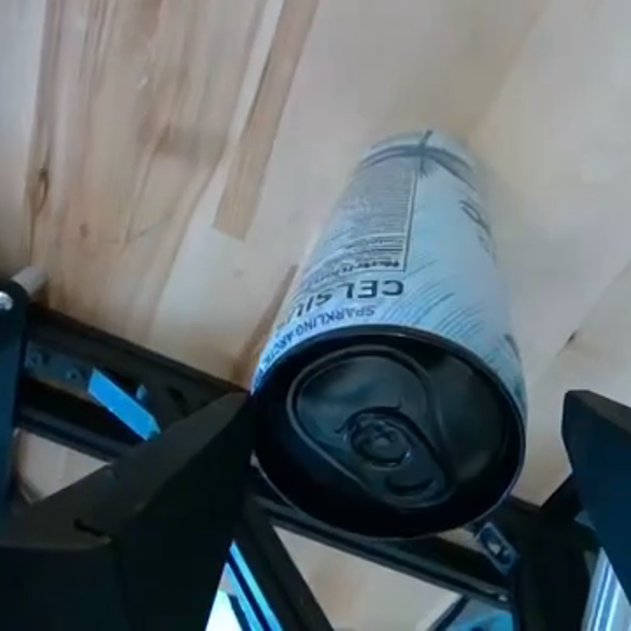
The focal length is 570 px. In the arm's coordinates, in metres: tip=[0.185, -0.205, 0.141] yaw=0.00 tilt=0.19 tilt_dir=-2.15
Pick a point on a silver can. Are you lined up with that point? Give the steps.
Silver can: pixel (402, 333)
Where the gripper would land: (413, 419)
Error right in the image ≈ -0.003 m
Error up in the image ≈ 0.020 m
Image right, in the arm's axes = (cos(yaw), sin(yaw)) = (cos(0.00), sin(0.00)) = (1.000, 0.000)
Image up, in the arm's axes = (-sin(yaw), cos(yaw)) = (0.000, 1.000)
Move = error right × image right + error up × image up = -0.003 × (1.000, 0.000) + 0.020 × (0.000, 1.000) = (-0.003, 0.020) m
Goal = tip + move = (0.185, -0.205) + (-0.003, 0.020) = (0.182, -0.185) m
Length of the move = √((-0.003)² + 0.020²) = 0.02022 m
Lined up (within 0.02 m)? 0.02022 ≥ 0.02, so no
